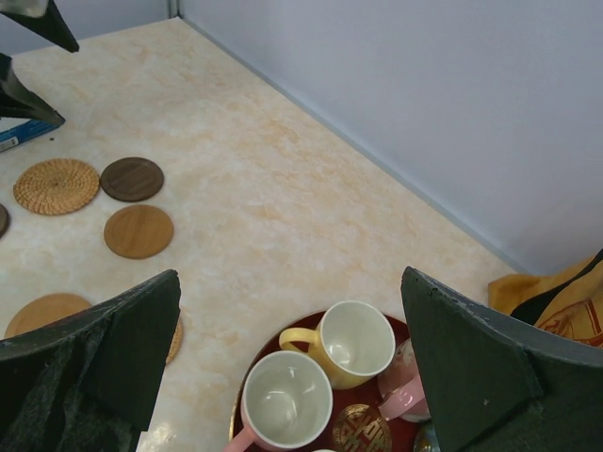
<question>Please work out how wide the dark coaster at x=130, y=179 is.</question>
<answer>roughly 8.9cm</answer>
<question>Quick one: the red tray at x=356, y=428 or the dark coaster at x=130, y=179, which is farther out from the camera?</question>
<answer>the dark coaster</answer>
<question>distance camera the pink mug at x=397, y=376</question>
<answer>roughly 39.8cm</answer>
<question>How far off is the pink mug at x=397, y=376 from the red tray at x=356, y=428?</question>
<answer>roughly 8.5cm</answer>
